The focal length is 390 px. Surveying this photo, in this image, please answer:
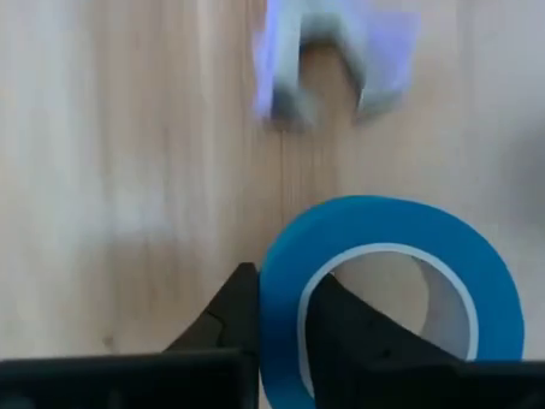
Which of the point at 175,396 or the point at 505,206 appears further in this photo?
the point at 505,206

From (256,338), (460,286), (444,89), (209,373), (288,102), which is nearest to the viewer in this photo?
(209,373)

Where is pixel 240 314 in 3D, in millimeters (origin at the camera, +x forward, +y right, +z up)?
(73, -6, -21)

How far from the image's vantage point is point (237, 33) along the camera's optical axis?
12.8 cm

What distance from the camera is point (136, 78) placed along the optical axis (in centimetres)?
12.6

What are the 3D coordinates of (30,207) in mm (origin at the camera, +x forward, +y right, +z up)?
(122, -79, -1)

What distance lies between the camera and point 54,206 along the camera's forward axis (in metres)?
0.123

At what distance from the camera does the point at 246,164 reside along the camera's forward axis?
0.419 feet

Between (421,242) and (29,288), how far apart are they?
0.119 m

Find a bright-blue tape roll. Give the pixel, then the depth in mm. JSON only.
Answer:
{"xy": [391, 218], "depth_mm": 86}

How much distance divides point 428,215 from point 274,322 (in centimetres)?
4.1

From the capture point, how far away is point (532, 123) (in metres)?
0.135

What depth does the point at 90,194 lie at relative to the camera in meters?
0.124

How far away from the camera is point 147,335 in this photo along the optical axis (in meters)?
0.124

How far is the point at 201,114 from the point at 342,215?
0.065m

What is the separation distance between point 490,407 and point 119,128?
0.121 meters

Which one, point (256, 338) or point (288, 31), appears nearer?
point (256, 338)

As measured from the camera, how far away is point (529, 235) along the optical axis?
0.134 m
